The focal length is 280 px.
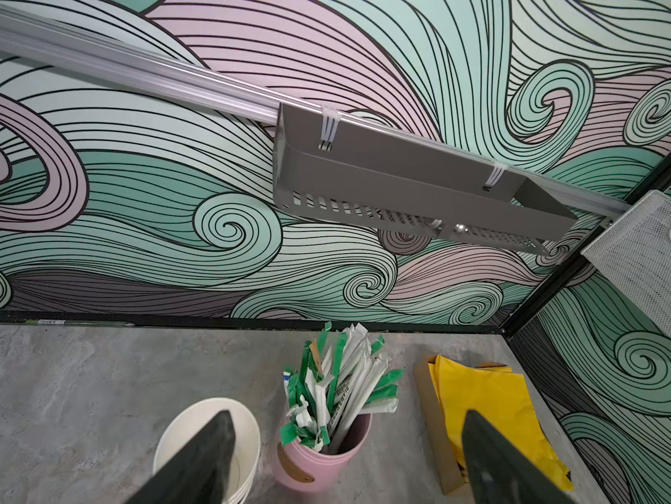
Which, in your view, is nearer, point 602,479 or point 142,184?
point 142,184

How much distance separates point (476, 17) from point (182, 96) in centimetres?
35.6

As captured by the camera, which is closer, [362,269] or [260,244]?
[260,244]

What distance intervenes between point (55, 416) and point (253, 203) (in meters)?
0.37

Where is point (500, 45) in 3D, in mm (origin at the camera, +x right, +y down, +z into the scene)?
(215, -250, 363)

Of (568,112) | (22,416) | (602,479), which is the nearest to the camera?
(22,416)

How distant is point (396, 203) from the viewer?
0.29 metres

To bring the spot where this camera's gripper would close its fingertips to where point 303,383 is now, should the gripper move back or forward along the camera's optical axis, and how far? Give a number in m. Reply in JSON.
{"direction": "forward", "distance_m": 0.190}

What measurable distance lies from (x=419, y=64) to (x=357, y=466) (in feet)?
1.79

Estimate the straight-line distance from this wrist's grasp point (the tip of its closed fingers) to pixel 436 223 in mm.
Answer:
282

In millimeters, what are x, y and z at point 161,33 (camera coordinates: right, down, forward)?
(-180, -212, 309)

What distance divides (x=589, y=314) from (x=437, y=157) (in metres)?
0.56

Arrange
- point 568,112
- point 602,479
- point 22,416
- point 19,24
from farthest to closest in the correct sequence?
1. point 602,479
2. point 568,112
3. point 22,416
4. point 19,24

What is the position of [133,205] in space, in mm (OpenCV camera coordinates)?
(-288, -62, 421)

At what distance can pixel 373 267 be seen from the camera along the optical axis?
1.920 ft

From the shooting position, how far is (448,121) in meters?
0.41

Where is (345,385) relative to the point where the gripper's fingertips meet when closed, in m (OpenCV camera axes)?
(0.011, 0.113, 0.277)

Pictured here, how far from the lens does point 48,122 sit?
34.4cm

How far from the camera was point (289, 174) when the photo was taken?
26.5 centimetres

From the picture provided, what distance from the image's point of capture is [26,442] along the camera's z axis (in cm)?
36.0

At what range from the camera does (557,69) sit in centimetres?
39.1

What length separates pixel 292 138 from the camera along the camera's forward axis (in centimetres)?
35.5

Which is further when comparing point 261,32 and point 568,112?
point 568,112

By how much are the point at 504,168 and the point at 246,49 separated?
15.37 inches

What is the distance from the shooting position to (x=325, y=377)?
0.34 meters

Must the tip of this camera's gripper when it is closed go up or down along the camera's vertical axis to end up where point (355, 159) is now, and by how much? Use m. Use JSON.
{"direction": "up", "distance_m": 0.169}

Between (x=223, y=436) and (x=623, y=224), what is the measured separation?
2.377ft
